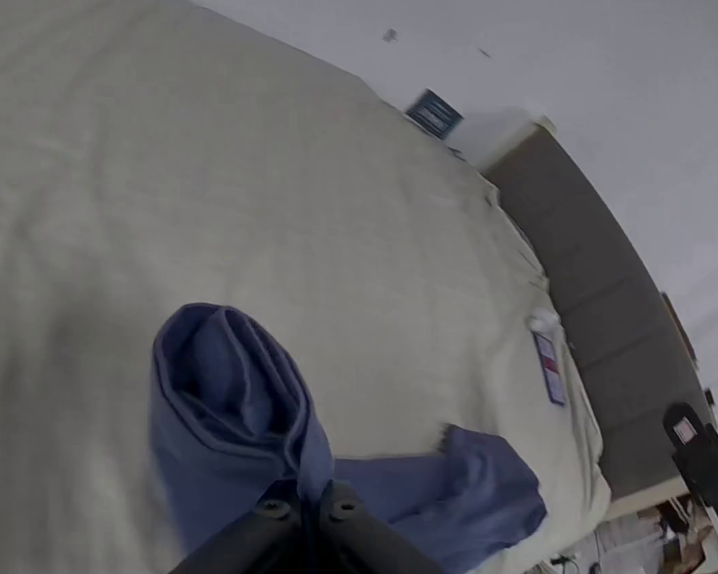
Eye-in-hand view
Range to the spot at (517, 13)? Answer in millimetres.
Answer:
I'd estimate 933 millimetres.
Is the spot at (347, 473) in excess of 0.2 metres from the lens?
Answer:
Yes.
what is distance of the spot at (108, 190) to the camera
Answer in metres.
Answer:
About 0.307 metres.
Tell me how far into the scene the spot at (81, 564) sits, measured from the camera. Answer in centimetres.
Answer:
That's 15.2 centimetres.
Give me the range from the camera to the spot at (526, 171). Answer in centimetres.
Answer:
I'd say 116.8 centimetres.
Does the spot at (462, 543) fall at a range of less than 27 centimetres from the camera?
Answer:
No.
